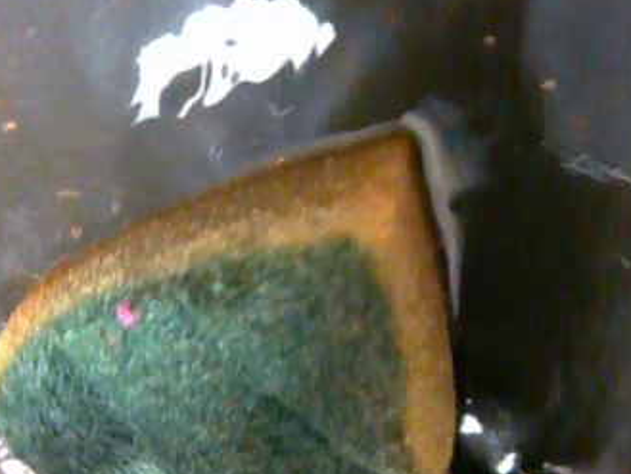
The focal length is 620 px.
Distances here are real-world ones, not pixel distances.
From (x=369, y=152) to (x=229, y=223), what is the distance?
0.70 inches

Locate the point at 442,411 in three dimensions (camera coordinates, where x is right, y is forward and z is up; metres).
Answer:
(0.014, 0.070, -0.020)

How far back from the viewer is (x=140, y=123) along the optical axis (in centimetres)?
7.9

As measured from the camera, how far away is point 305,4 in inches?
2.86

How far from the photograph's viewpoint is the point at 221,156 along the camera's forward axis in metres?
0.08

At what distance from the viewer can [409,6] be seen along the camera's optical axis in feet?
0.23

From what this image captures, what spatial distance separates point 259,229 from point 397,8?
3.0 cm

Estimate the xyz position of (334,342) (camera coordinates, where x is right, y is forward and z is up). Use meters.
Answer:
(0.002, 0.065, -0.011)

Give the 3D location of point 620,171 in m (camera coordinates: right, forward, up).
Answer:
(0.036, 0.074, 0.008)

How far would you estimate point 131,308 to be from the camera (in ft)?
0.22

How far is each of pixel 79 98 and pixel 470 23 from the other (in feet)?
0.16

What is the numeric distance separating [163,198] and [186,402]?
0.092ft

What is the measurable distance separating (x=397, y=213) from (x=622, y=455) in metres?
0.05

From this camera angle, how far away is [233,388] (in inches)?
2.59

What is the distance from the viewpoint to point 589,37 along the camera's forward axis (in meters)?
0.07

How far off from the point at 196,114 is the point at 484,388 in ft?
0.17

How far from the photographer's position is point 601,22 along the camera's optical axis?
0.07 meters

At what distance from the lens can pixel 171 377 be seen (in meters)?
0.07
